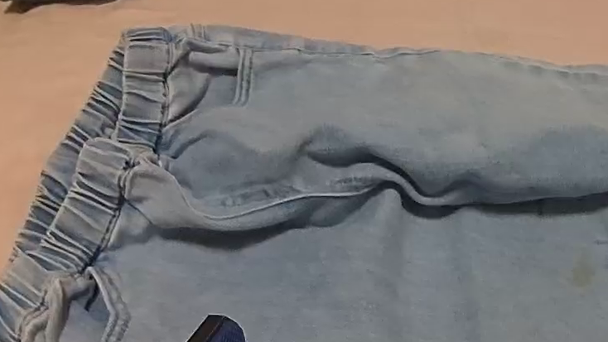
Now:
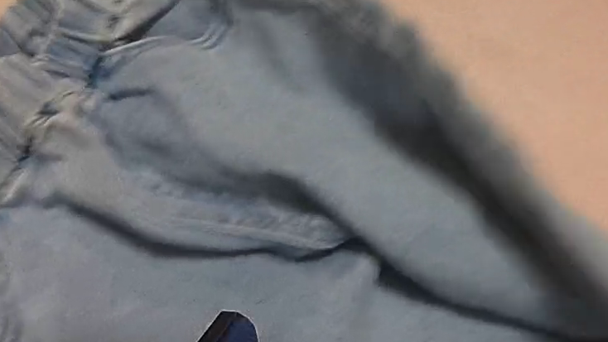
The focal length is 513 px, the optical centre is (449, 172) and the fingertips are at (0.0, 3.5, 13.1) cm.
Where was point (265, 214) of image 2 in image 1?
[320, 185]
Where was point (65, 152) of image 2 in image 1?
[149, 193]
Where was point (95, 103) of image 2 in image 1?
[164, 162]
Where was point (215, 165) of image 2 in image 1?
[270, 165]
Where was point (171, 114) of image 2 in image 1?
[226, 141]
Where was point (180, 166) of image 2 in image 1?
[241, 174]
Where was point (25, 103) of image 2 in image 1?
[112, 165]
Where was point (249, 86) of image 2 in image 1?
[281, 114]
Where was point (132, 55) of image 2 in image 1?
[184, 125]
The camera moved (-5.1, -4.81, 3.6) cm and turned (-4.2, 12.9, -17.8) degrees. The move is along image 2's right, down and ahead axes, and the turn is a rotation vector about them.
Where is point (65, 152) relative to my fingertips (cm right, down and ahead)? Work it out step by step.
In image 1: (149, 193)
Lens distortion: too large to triangulate
Depth by eye ≈ 15.3 cm
Right of the camera ≈ -14.5 cm
Down from the camera ≈ -0.7 cm
Offset = (right, down, depth) - fingertips = (-14.5, -0.7, 15.3) - (0.0, 3.5, 13.1) = (-14.5, -4.2, 2.2) cm
If I closed now, would that point be between the fingertips? no
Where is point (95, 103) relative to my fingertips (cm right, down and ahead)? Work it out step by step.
In image 1: (164, 162)
Lens distortion: noticeable, but triangulation still works here
Corrected for the turn = (164, 162) rotated by (4.2, -12.9, 17.8) degrees = (13, -3)
Disparity in y = -3 - 103 = -106 px
Pixels from centre = -3 - 172 = -175 px
Depth = (focal length × move down - pixels from centre × move ahead) / disparity = (513 × (-4.81) - (-175) × 3.6) / (-106) = (-2467.53 - (-630)) / (-106) = -1837.53 / (-106) = 17.3 cm
Right of the camera ≈ -14.6 cm
Down from the camera ≈ -2.8 cm
Offset = (right, down, depth) - fingertips = (-14.6, -2.8, 17.3) - (0.0, 3.5, 13.1) = (-14.6, -6.3, 4.2) cm
If I closed now, would that point be between the fingertips? no
